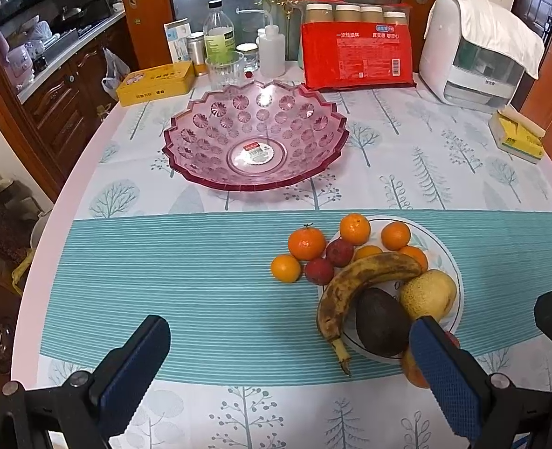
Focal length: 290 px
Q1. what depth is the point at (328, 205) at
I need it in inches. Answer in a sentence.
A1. The camera's distance to the point at (328, 205) comes out to 16.0 inches.

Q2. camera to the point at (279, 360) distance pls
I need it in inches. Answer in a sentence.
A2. Relative to the camera, the point at (279, 360) sits at a depth of 11.4 inches.

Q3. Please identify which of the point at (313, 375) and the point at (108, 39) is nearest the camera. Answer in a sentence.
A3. Between the point at (108, 39) and the point at (313, 375), the nearer to the camera turns out to be the point at (313, 375).

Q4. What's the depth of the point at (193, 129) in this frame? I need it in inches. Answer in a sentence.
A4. The distance between the lens and the point at (193, 129) is 17.7 inches.

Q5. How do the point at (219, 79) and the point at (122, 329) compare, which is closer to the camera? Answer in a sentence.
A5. For the point at (219, 79) versus the point at (122, 329), closer to the camera is the point at (122, 329).

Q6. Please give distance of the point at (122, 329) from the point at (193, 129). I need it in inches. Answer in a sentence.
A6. The direct distance between the point at (122, 329) and the point at (193, 129) works out to 12.8 inches.

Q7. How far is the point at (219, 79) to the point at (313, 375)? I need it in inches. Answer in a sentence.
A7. The actual distance between the point at (219, 79) and the point at (313, 375) is close to 23.6 inches.

